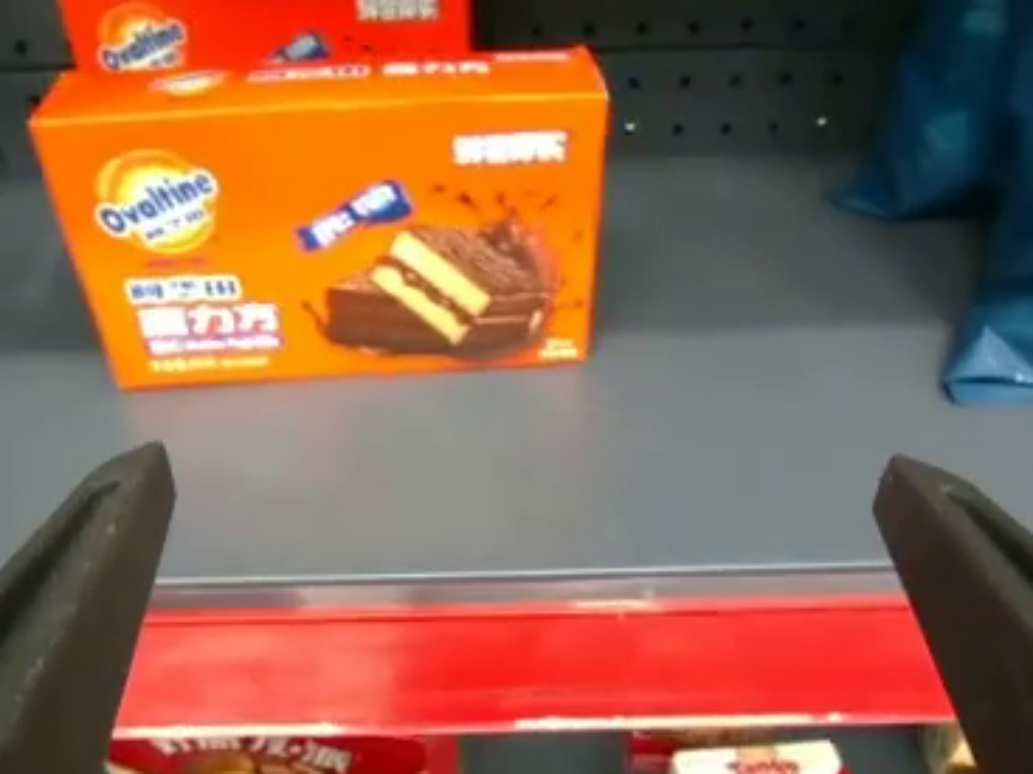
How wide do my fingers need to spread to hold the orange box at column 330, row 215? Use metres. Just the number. 0.099
